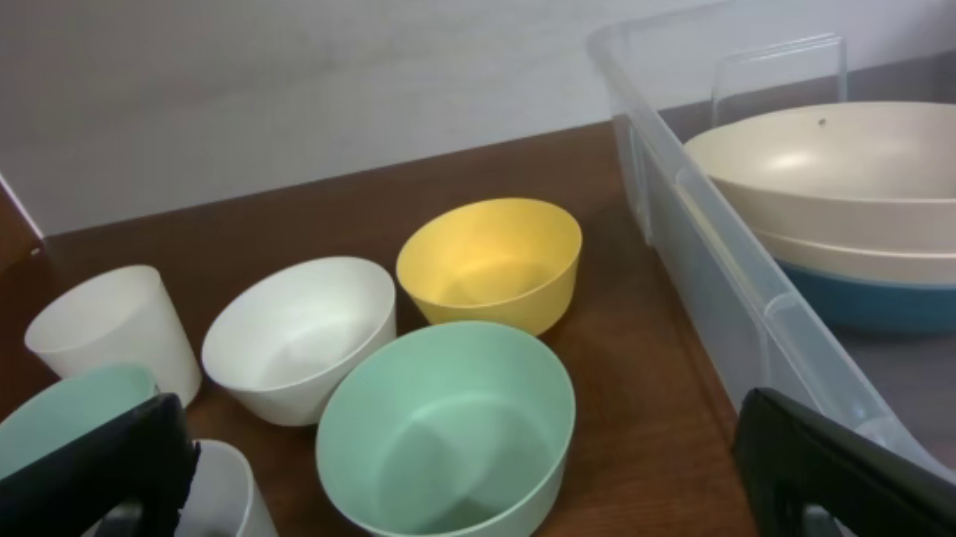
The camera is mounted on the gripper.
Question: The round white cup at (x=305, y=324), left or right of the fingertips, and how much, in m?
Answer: Left: 0.113 metres

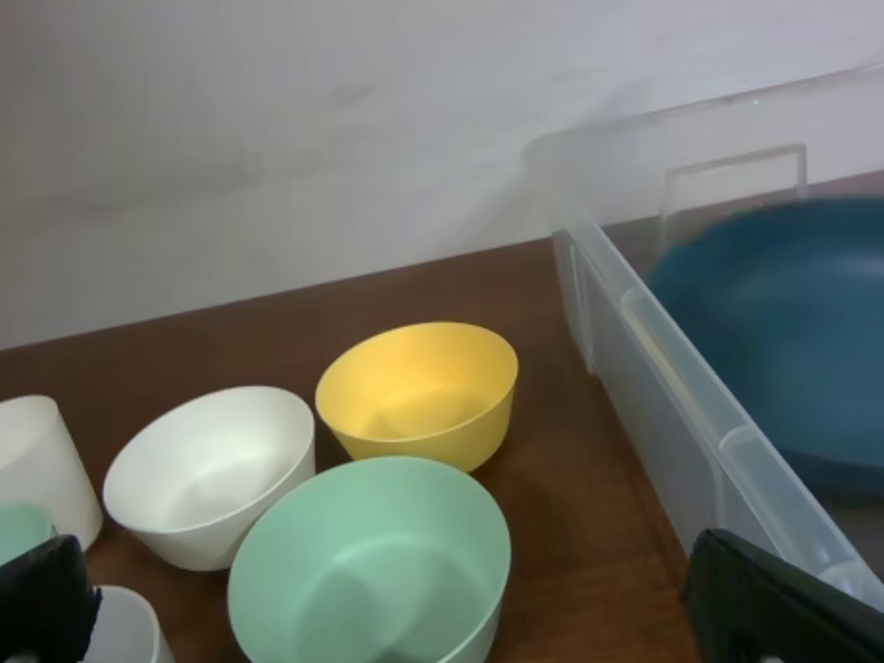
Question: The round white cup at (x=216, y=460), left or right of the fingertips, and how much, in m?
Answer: Left: 0.113 metres

